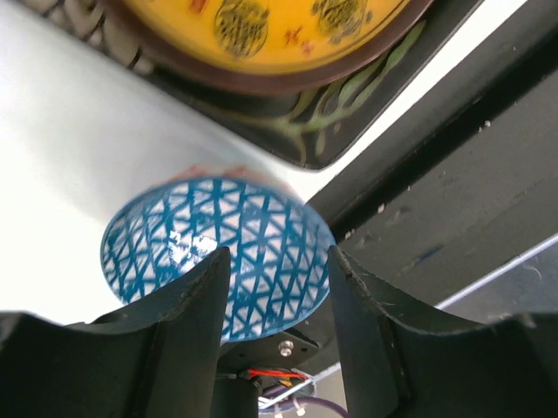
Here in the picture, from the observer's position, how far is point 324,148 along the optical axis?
0.544 feet

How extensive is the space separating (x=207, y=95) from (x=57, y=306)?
225 mm

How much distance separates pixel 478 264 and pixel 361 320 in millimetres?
220

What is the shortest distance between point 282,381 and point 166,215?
0.834ft

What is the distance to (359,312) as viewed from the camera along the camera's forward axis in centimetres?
8.6

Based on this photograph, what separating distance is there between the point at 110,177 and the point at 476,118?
0.219 metres

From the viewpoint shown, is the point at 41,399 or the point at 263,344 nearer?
the point at 41,399

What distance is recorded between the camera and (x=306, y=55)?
5.84 inches

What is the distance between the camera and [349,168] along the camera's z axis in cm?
21.6

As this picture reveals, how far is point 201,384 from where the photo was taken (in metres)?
0.094

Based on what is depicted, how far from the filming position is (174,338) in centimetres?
7.2

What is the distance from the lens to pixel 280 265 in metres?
0.212

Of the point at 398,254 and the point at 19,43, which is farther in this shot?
the point at 398,254

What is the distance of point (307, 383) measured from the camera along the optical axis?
1.187 feet

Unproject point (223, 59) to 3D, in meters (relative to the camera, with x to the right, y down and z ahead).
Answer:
(-0.024, -0.063, 0.146)

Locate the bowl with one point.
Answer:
(218, 242)

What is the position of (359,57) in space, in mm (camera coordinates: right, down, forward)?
(34, -63, 145)

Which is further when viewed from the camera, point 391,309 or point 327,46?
point 327,46
